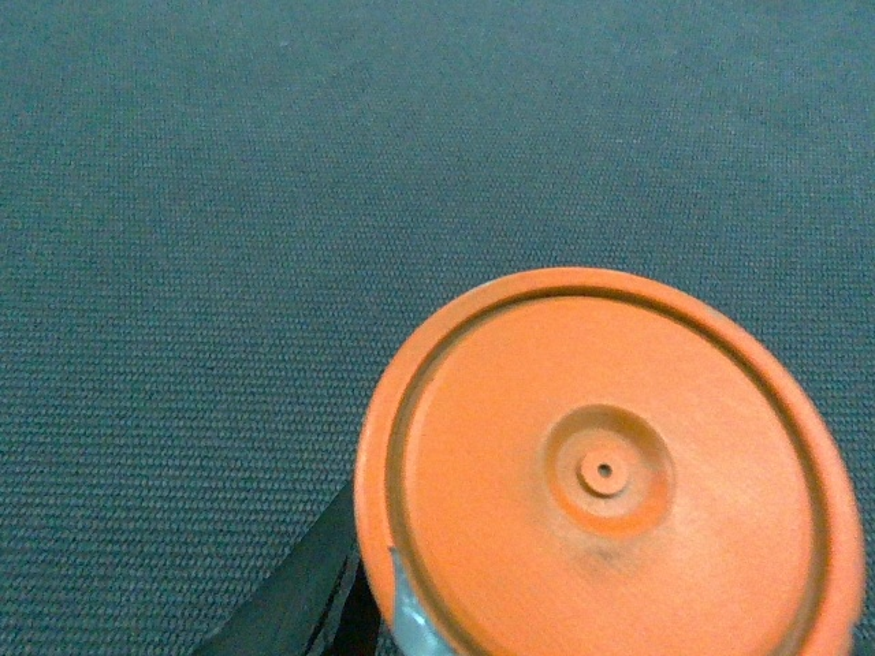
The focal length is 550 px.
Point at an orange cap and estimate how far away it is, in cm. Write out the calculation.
Location: (596, 474)
Edges: (357, 462), (841, 462)
Size in the image = 841 - 357 = 484 px
Physical size ≈ 5.6 cm
Distance from the camera = focal length · physical size / size in the image = 550 · 5.6 / 484 = 6.4 cm
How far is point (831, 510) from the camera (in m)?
0.062
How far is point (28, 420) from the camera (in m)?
0.136
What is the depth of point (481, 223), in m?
0.177
